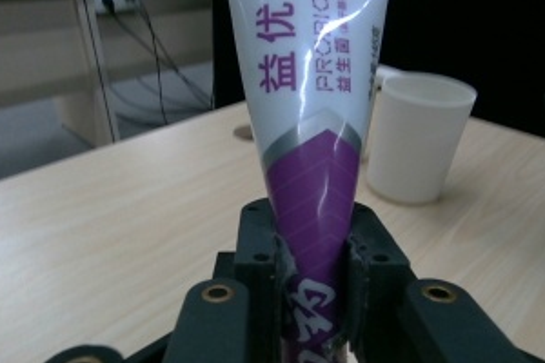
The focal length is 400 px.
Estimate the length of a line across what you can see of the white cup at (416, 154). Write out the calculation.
Physical size ≈ 12.1 cm
Edges: (409, 204), (428, 73)
Size in the image = √((428 - 409)² + (204 - 73)²) = 132 px
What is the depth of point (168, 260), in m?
0.288
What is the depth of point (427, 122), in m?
0.308
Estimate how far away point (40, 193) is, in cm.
35.5
